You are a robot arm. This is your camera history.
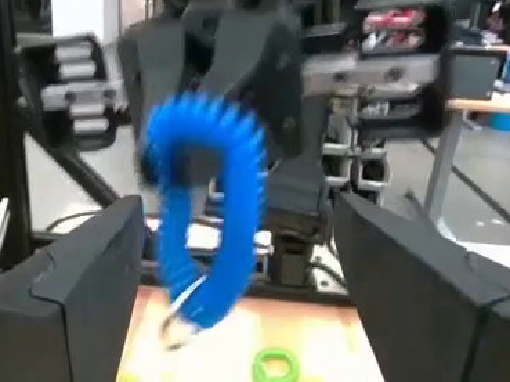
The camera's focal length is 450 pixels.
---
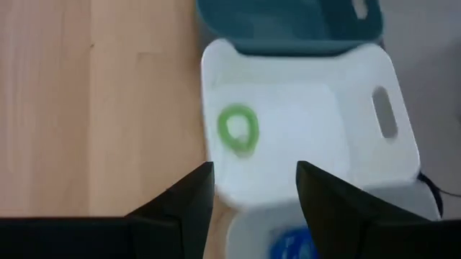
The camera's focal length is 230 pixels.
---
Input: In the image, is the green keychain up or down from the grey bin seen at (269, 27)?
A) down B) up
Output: A
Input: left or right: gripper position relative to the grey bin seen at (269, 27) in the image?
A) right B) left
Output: B
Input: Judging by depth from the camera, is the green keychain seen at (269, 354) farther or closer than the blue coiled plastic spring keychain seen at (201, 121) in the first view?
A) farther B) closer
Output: A
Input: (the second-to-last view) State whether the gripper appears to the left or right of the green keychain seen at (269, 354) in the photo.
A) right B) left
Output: B
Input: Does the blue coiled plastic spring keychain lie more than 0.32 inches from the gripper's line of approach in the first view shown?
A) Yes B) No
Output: A
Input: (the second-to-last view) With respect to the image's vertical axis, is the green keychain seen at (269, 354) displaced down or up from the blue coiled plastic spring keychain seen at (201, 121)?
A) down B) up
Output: A
